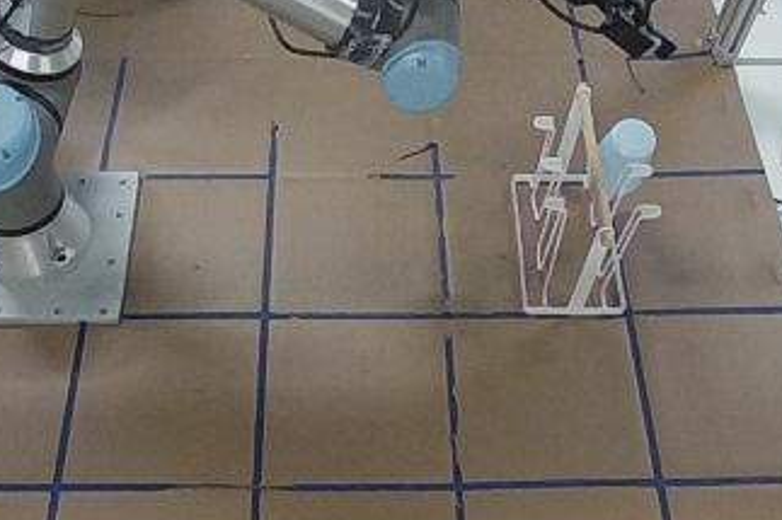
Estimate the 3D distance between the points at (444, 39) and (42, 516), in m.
0.69
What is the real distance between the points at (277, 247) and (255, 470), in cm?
33.3
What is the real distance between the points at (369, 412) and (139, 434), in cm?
28.4
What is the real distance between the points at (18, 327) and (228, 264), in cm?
28.8
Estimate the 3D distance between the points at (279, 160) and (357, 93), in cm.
17.9
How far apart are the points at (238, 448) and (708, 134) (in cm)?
83.9
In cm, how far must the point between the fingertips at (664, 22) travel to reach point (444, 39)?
31.7
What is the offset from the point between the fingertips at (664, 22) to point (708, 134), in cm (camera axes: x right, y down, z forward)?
17.7, 4.6, 31.8
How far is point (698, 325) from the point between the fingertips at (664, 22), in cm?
38.3
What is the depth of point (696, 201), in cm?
126.3
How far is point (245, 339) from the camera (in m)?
1.16
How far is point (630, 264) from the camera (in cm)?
121.3
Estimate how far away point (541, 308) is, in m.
1.18
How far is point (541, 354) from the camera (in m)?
1.15
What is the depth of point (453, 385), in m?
1.12
